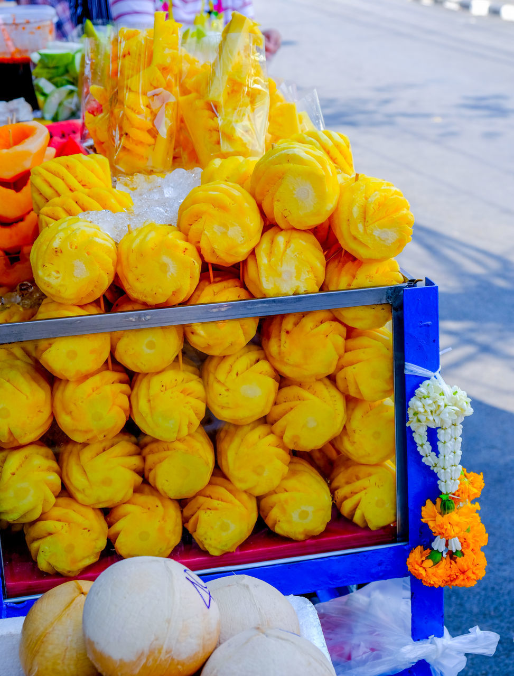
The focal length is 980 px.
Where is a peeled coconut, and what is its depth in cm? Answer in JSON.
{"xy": [251, 606], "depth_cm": 99.9}
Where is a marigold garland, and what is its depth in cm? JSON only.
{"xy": [454, 487], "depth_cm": 123.0}
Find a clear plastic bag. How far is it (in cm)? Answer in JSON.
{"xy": [226, 92], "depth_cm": 142.6}
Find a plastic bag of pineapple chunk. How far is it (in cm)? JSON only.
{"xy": [146, 98], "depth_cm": 146.6}
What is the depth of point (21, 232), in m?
1.313
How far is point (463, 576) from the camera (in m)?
1.228
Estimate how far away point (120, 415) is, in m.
1.206
